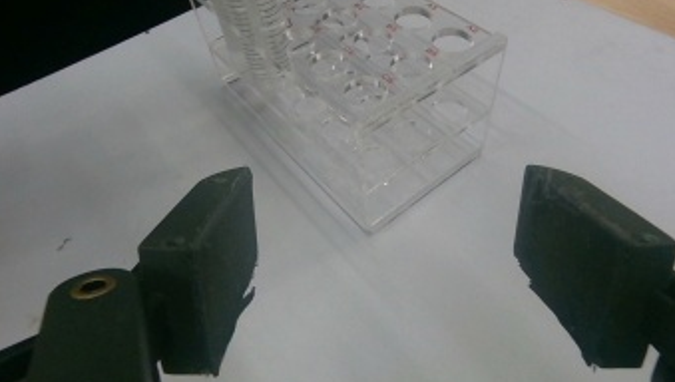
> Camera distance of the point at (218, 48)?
Estimated at 26 cm.
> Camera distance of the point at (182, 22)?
Estimated at 34 cm.
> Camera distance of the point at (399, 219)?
Estimated at 22 cm.
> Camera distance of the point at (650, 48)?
Estimated at 27 cm.
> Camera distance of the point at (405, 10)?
Estimated at 20 cm.
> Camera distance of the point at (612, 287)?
Estimated at 7 cm.
